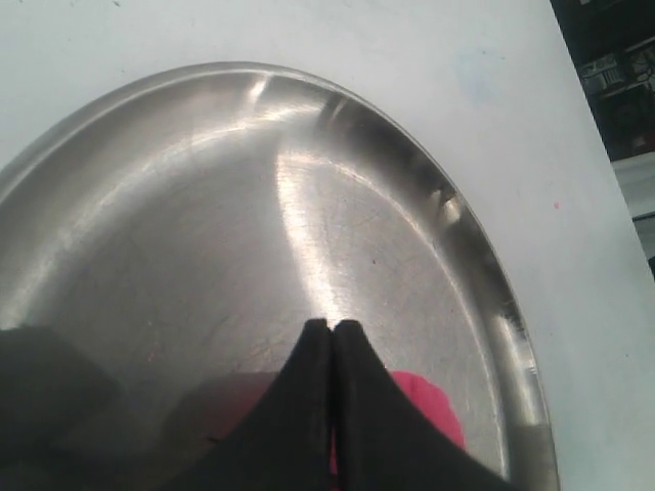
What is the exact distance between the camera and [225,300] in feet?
0.482

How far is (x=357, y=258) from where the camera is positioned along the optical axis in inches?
7.75

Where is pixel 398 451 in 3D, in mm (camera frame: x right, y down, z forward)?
(10, 30, 67)

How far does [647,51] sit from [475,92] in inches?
124.65

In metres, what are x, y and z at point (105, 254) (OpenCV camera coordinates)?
(-0.054, 0.008, 0.124)

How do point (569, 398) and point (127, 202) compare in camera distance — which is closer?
point (127, 202)

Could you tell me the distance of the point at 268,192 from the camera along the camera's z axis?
0.172 meters

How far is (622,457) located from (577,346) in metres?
0.081

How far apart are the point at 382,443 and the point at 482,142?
0.931ft

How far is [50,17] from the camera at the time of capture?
134 millimetres

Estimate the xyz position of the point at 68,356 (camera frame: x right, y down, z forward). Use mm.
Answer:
(-57, 30, 112)

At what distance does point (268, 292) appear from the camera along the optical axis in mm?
160

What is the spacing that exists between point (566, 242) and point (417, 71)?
0.646 feet

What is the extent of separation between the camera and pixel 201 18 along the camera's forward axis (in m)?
0.174

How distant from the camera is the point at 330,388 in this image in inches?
3.50

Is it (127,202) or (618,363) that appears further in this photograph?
(618,363)

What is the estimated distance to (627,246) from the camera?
523 mm

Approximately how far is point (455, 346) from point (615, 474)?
0.189m

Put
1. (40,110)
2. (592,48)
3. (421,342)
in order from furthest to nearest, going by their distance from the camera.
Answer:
(592,48) > (421,342) > (40,110)

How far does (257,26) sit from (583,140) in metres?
0.427

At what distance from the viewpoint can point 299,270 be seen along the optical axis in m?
0.172

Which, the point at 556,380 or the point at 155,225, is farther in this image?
the point at 556,380

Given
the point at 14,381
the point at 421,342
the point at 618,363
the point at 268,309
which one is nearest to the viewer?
the point at 14,381
